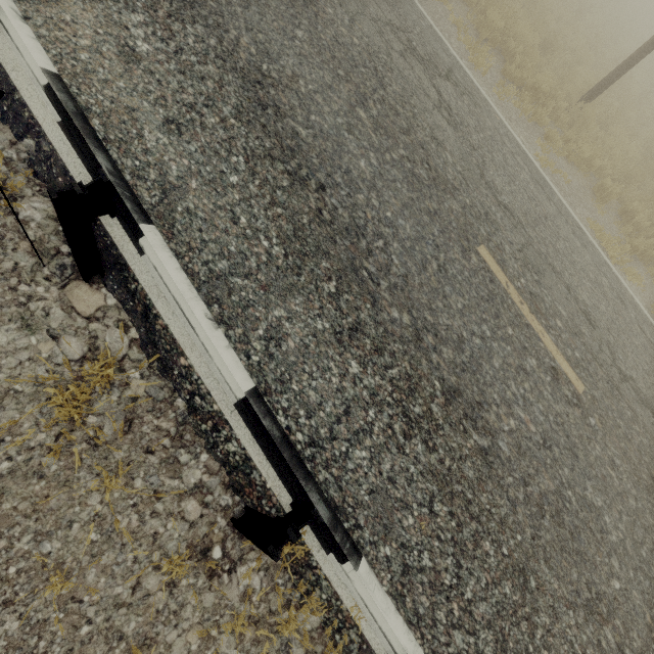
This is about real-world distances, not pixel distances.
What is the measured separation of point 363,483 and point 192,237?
2.37 m

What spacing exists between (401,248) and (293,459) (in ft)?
8.70

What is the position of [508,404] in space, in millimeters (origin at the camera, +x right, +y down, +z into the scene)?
(1912, 813, 3447)

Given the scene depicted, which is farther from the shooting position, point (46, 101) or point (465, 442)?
point (465, 442)

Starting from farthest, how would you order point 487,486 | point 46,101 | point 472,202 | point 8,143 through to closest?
point 472,202, point 487,486, point 8,143, point 46,101

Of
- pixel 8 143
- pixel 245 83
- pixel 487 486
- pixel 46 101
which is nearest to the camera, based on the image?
pixel 46 101

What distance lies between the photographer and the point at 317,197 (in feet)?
10.9

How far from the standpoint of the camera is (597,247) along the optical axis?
625 cm

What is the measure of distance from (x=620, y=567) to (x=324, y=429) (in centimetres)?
351

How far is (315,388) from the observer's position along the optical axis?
2629mm

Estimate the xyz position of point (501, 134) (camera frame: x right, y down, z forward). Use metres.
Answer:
(3.22, -3.56, 6.04)

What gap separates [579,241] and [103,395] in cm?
737

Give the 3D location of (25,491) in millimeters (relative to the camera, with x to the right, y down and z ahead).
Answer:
(-1707, 927, 1849)

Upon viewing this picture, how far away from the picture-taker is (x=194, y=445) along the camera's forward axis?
2268 millimetres

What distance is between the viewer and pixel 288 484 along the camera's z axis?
72.3 inches

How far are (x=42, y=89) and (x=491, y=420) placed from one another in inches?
166

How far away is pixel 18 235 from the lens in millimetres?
2270

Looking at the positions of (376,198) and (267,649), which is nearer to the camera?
(267,649)

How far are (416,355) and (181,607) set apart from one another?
2.54 metres

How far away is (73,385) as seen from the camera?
79.4 inches

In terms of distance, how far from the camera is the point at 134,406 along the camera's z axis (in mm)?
2211

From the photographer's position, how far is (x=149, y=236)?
1.66 metres

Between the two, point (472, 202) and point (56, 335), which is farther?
point (472, 202)
